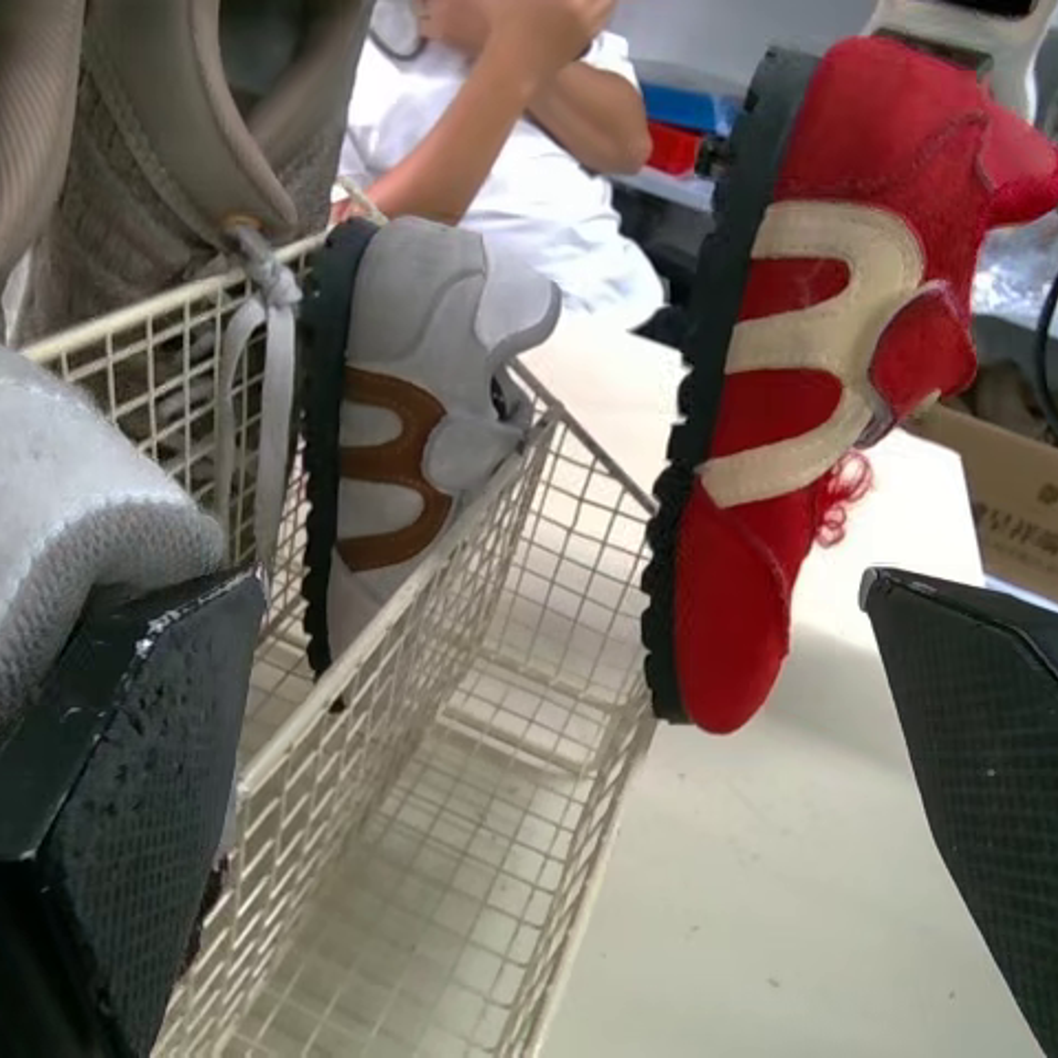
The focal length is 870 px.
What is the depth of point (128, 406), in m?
0.199
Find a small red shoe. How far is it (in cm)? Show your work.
Pixel: (876, 170)
Edge pixels: (650, 649), (947, 63)
Size in the image = √((947 - 650)² + (649 - 63)²) = 657 px
Actual size ≈ 13.8 cm
Distance from the camera = focal length × actual size / size in the image = 870 × 13.8 / 657 = 18.3 cm
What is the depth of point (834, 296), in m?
0.175
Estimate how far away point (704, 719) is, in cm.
21.4
